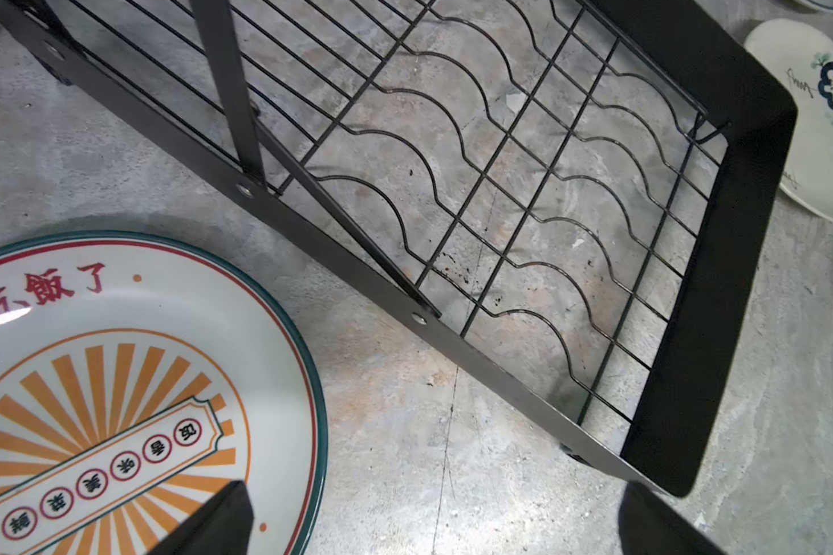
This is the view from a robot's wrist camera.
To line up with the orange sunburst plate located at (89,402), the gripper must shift left.
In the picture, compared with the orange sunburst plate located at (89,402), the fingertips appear lower.
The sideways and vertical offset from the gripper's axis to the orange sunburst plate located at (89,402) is 17 centimetres left and 5 centimetres down.
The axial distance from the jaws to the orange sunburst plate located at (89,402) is 8 centimetres.
